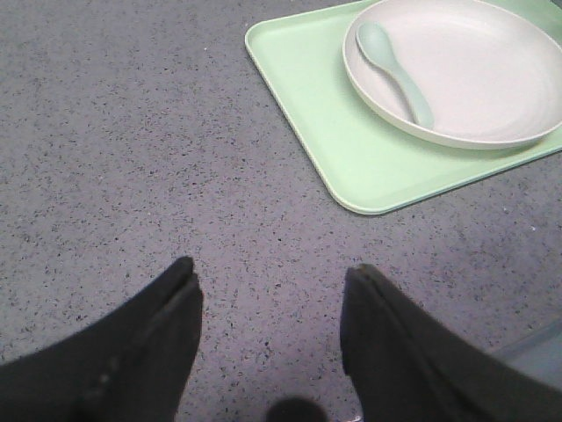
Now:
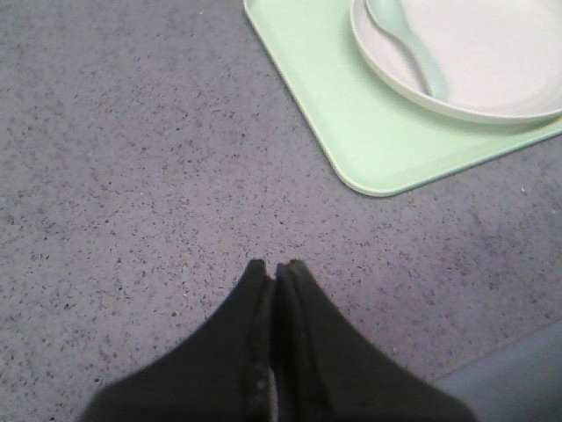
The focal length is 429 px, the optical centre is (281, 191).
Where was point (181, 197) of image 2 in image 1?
[186, 216]
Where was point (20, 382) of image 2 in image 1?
hidden
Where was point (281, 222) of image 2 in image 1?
[279, 239]
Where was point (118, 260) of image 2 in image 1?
[127, 275]
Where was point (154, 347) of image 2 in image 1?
hidden
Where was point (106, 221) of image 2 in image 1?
[116, 239]
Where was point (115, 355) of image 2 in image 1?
hidden
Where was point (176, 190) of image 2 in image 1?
[182, 210]
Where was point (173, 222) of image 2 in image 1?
[178, 240]
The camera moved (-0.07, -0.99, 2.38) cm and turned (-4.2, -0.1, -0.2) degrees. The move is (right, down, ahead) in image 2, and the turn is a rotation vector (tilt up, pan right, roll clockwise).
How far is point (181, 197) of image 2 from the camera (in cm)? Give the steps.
In image 1: (186, 216)
Lens distortion: small
Without the rotation = (186, 216) rotated by (4.2, 0.1, 0.2) degrees = (187, 184)
Parallax in y = 184 − 197 = -13 px
Pixels from centre = 184 − 191 = -7 px
Depth = (focal length × move down − pixels from centre × move ahead) ÷ parallax = (429 × (-0.99) − (-7) × 2.38) ÷ (-13) = (-424.71 − (-16.66)) ÷ (-13) = -408.05 ÷ (-13) = 31.4 cm
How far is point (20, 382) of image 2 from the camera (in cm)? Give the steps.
In image 1: hidden, so can't triangulate
Depth by eye ≈ 25.0 cm
